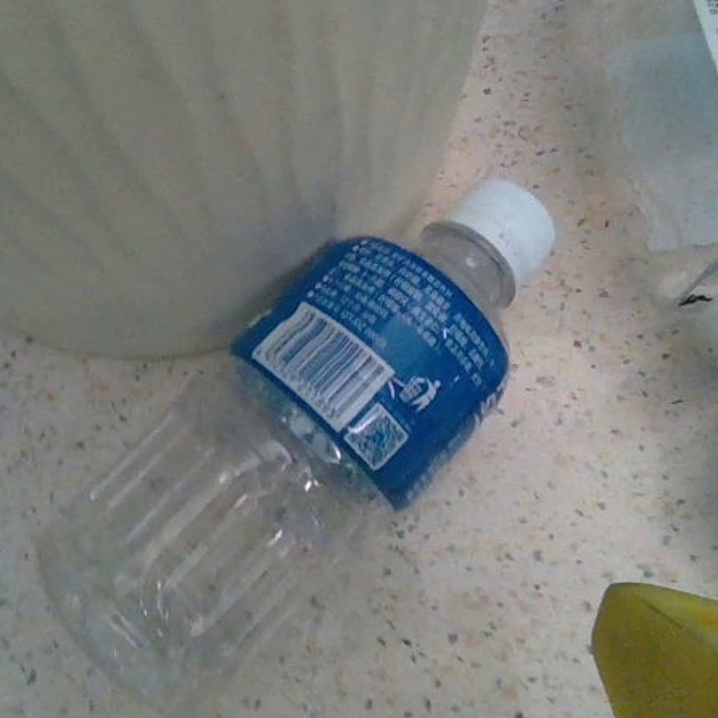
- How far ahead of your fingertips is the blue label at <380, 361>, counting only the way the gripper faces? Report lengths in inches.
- Something like 2.5 in.
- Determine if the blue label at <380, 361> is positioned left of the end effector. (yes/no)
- no
